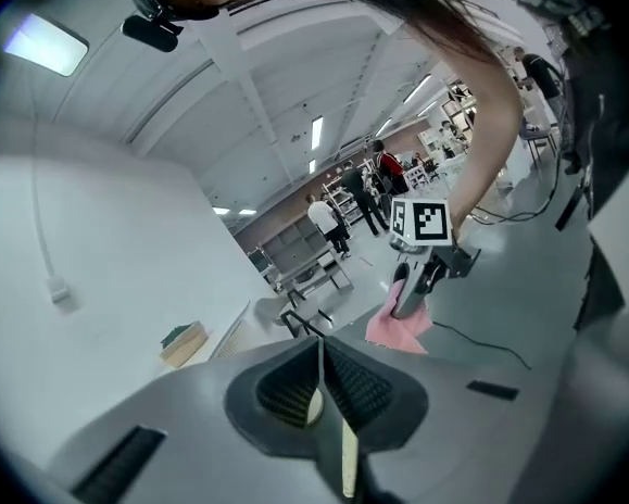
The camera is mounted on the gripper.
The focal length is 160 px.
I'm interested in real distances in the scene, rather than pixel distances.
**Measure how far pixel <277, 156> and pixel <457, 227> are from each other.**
about 3.94 m

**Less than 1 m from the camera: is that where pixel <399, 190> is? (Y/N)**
N

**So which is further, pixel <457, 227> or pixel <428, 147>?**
pixel <428, 147>

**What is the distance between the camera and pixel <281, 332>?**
about 1.75 m

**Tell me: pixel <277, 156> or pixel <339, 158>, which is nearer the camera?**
pixel <277, 156>

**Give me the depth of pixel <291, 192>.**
about 4.49 m

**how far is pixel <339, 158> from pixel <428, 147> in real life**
about 3.17 m

